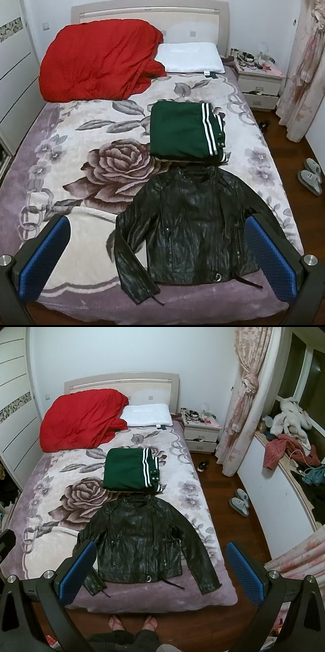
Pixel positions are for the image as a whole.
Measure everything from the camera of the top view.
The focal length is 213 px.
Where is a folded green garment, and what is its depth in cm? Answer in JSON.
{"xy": [183, 130], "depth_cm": 91.3}
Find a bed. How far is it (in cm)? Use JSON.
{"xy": [18, 212], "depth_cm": 81.7}
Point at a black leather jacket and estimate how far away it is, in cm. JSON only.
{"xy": [189, 225], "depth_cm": 73.3}
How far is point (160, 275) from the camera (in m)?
0.628
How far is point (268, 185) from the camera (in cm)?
86.3
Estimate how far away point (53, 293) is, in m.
0.611
